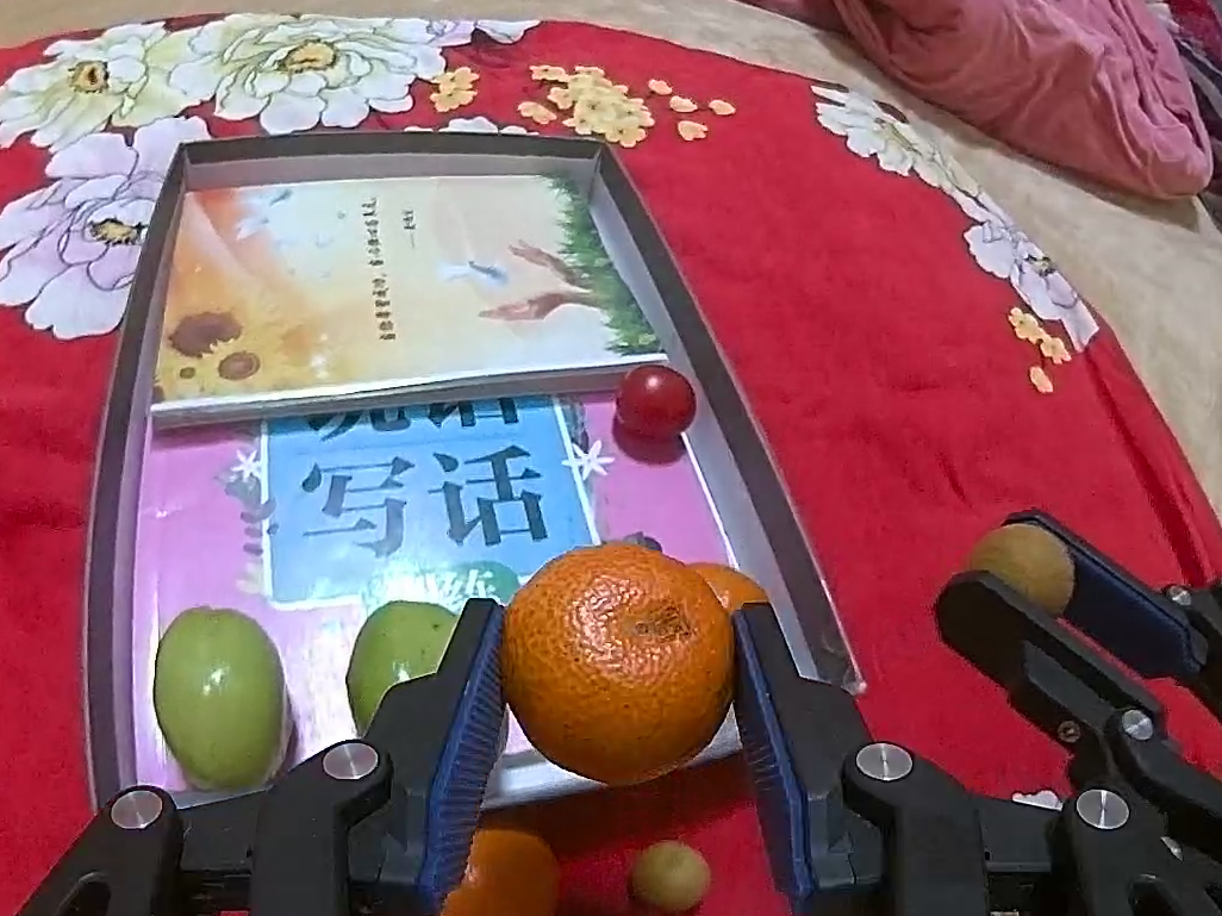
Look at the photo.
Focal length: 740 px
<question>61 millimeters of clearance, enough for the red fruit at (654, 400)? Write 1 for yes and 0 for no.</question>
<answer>1</answer>
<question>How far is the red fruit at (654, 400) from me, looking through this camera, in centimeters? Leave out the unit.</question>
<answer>27.7</answer>
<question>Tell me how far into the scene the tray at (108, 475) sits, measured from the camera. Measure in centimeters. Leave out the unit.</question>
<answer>19.2</answer>
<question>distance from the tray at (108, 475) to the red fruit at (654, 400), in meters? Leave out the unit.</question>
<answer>0.196</answer>
